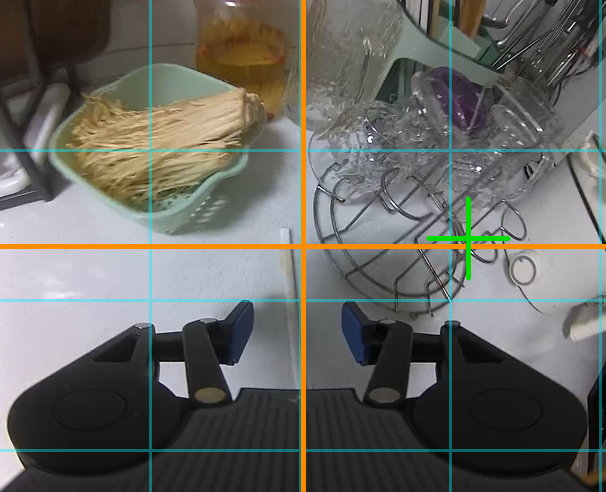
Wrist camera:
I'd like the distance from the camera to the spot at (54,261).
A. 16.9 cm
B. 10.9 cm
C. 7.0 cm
A

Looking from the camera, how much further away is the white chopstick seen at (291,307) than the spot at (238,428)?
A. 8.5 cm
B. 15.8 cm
B

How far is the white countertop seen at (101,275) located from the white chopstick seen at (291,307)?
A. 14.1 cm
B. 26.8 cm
A

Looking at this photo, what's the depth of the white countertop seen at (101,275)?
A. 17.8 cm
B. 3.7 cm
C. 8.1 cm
A

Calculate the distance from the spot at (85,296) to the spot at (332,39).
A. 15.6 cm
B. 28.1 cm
B

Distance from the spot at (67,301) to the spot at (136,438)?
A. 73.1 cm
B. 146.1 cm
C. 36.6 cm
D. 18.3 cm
D

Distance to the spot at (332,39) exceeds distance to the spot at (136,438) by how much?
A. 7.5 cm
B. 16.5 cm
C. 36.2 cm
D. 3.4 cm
B

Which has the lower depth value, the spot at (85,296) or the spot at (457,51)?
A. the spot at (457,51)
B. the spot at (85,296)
B

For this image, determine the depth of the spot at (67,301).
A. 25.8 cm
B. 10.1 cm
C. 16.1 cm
C

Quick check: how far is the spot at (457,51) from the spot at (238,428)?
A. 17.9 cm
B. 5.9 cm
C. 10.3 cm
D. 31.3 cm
D

